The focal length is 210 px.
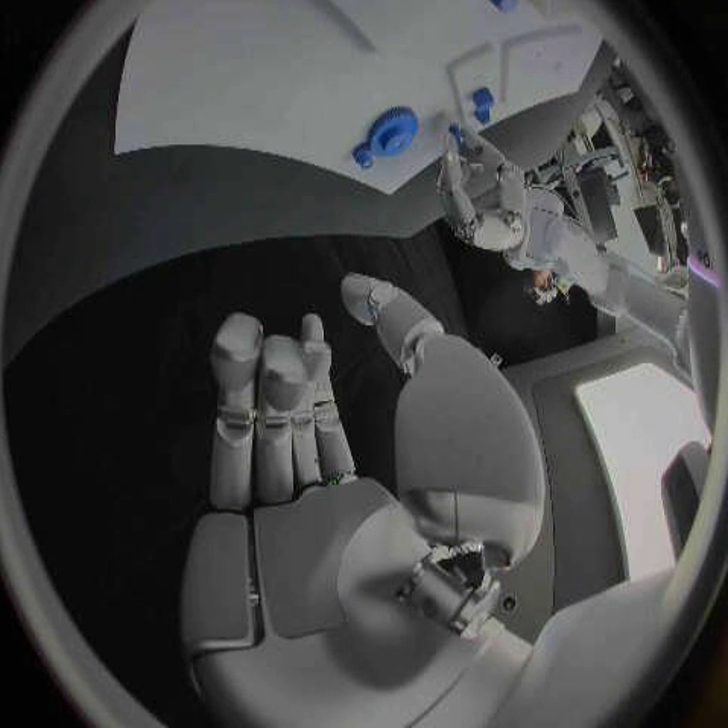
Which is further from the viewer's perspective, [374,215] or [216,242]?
[374,215]

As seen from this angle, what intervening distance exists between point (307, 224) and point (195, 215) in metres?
0.210

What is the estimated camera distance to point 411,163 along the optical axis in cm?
26.6

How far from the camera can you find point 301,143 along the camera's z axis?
0.149 meters

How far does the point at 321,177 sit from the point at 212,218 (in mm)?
144

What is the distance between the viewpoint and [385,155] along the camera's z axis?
7.97 inches

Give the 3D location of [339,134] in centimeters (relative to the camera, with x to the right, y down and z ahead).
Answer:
(-2.4, -19.2, 16.0)

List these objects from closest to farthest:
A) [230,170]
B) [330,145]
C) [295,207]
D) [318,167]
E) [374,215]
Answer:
[230,170] < [330,145] < [318,167] < [295,207] < [374,215]

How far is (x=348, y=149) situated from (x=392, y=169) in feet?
0.362

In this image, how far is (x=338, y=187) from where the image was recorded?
0.266m

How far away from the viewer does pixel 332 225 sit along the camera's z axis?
1.252 ft

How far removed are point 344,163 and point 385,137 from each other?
6.1 centimetres

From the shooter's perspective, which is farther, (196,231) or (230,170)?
(196,231)

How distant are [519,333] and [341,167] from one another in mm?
2913

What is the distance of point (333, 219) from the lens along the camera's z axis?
14.26 inches

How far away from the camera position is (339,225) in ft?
1.305

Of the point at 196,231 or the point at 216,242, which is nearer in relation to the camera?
the point at 196,231

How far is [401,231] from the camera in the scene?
694 millimetres

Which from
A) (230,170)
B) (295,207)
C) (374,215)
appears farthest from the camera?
(374,215)

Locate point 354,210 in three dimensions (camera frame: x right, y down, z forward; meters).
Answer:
(-0.017, -0.247, 0.367)

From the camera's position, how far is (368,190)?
316 mm

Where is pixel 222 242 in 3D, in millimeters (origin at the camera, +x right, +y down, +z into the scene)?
(-195, -135, 223)
